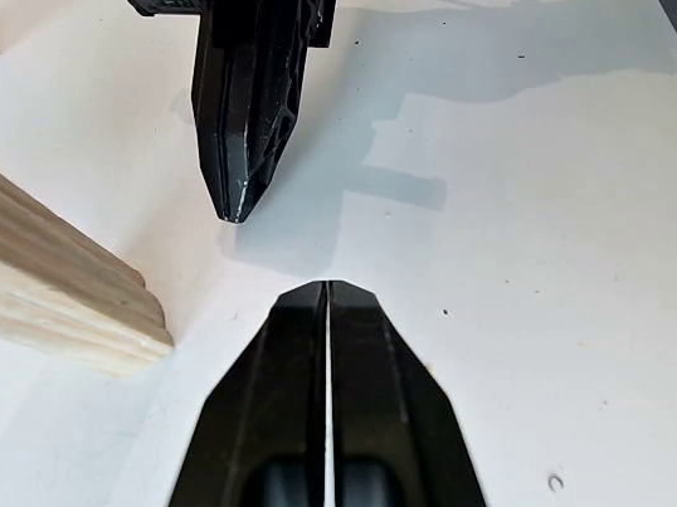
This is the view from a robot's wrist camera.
- What's the distance from my viewpoint to the leg located at x=27, y=278?
- 8.2 cm
- which is deeper the spot at pixel x=451, y=341 or the spot at pixel x=288, y=199
- the spot at pixel x=288, y=199
- Find the distance between the spot at pixel x=434, y=50 and the camera.
- 20.6 cm
- i need the depth for the spot at pixel x=509, y=63
- 20.2 cm
- Which one is closer to the lens, the spot at pixel x=122, y=258 or the spot at pixel x=514, y=379, in this image?
- the spot at pixel x=514, y=379
- What is the depth value of the spot at pixel x=184, y=303?
- 13.5 cm
